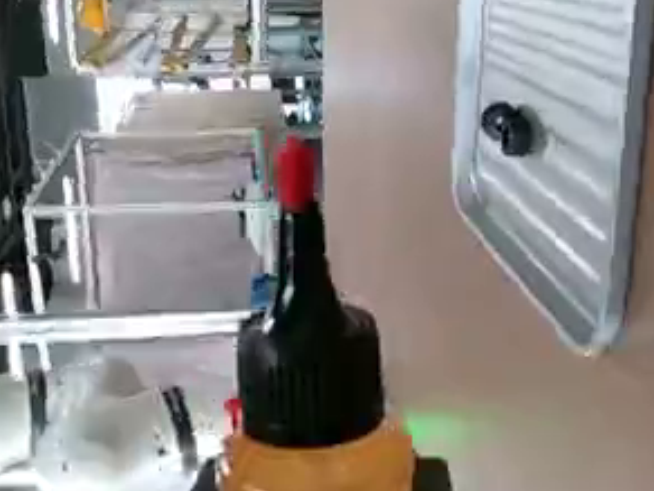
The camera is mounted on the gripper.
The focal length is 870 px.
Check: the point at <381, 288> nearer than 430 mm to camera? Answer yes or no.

No.

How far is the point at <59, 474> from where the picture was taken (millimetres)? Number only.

984

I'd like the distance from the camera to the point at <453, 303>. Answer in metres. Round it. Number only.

0.69

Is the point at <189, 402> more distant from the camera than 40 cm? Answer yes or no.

Yes.

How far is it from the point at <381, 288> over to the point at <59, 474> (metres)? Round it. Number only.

0.41

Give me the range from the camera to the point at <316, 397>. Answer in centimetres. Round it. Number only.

13

